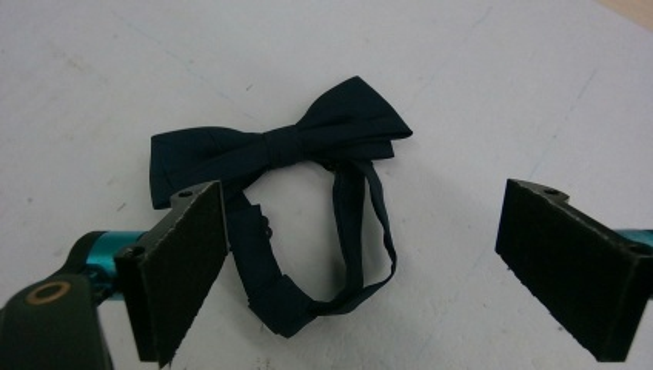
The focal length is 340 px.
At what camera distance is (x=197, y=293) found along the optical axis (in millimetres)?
82

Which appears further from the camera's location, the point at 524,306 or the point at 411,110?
the point at 411,110

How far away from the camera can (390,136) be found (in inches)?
6.29

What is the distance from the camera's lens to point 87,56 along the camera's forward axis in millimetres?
189

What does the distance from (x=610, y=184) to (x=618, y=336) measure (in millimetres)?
143

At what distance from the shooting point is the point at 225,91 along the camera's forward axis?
0.601 ft

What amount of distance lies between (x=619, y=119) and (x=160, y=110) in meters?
0.25

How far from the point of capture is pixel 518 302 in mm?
151

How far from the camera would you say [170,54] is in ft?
0.62

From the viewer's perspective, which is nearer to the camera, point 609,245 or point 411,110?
point 609,245

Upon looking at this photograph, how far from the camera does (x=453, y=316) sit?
0.15m

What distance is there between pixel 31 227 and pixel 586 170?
276mm

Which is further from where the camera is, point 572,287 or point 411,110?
point 411,110

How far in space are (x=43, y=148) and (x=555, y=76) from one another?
11.07 inches

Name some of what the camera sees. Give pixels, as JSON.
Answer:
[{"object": "bow tie", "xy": [281, 145]}]

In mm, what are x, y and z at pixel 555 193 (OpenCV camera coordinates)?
(60, 2, 88)

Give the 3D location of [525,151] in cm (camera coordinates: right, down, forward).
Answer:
(10.5, -1.7, 17.6)

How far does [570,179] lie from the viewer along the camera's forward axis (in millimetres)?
171
